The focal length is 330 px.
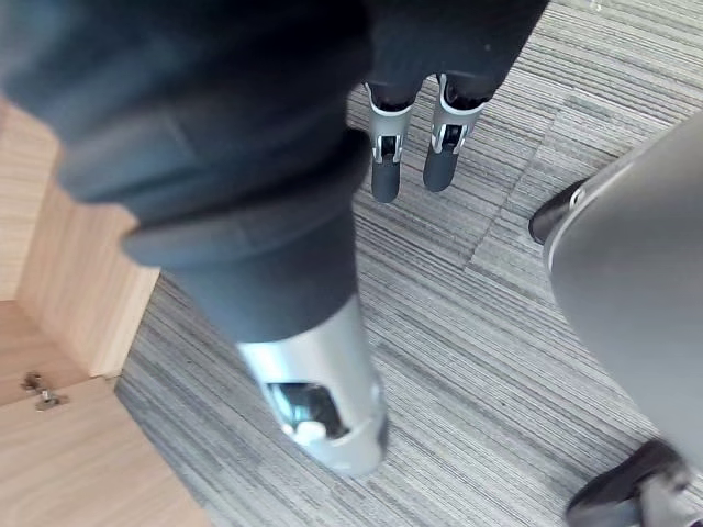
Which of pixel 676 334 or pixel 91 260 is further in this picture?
pixel 91 260

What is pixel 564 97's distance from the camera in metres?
0.489

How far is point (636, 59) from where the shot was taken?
455mm

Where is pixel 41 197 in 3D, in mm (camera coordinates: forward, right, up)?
(812, -737, 194)

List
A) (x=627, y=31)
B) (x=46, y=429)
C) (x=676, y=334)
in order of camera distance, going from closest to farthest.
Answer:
(x=676, y=334) < (x=627, y=31) < (x=46, y=429)

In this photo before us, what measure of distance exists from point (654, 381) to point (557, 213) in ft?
1.373

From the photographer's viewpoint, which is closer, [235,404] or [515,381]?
[515,381]

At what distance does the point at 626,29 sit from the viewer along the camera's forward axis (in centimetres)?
45.6

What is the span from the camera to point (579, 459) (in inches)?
20.20

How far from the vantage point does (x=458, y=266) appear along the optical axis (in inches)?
22.04

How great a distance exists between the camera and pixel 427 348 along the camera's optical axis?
1.924 ft

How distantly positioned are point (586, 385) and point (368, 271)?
0.383m

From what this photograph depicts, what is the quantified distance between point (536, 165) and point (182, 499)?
35.94 inches

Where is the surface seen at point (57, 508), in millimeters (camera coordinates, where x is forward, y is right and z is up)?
(555, -484, -397)

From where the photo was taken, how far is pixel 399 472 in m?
0.620

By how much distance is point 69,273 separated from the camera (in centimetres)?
80.1

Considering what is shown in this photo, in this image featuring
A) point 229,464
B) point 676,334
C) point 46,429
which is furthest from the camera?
point 229,464

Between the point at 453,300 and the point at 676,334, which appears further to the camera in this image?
the point at 453,300

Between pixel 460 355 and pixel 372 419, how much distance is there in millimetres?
546

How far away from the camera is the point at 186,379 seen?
0.795m

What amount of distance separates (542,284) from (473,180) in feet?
0.644

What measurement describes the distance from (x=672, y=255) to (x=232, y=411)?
801 millimetres

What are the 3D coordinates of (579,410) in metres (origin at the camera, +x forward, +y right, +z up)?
(0.509, 0.365, -0.206)
